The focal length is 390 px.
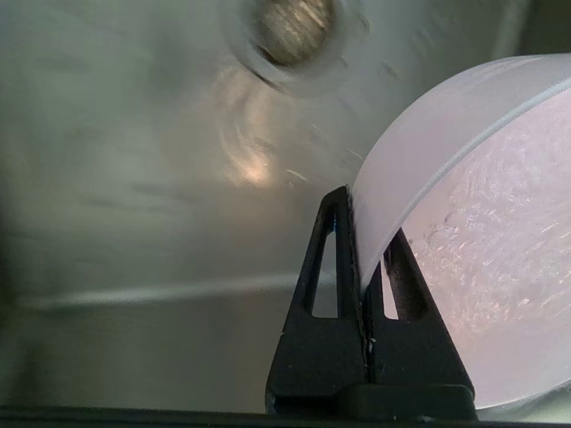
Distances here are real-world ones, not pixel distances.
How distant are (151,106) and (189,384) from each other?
23.4 cm

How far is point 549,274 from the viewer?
0.539 feet

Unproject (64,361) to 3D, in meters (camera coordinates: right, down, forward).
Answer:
(-0.187, 0.126, 0.338)

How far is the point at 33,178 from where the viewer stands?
324mm

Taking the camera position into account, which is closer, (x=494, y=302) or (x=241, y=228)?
(x=494, y=302)

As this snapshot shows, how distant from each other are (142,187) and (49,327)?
0.152m

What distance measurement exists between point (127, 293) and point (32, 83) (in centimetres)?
20.0

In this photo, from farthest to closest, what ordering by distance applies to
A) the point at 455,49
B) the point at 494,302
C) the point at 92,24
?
the point at 455,49, the point at 92,24, the point at 494,302

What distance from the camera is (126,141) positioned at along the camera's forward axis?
336 millimetres

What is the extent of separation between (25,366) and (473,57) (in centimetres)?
51.7

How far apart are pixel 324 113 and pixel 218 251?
174 mm

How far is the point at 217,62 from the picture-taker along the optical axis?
0.334 meters

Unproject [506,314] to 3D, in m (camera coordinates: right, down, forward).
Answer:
(0.103, 0.047, 0.171)

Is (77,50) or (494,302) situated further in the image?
(77,50)

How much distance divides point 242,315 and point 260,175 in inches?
5.45

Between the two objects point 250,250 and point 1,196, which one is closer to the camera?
point 1,196

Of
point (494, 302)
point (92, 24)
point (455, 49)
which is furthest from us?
point (455, 49)

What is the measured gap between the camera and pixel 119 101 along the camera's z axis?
0.323m

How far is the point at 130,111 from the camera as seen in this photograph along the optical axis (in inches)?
12.93

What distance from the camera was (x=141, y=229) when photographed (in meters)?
0.368

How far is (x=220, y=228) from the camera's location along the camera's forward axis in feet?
1.282

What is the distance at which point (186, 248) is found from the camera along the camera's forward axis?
15.27 inches

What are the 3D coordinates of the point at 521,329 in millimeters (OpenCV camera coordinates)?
(109, 53, 169)
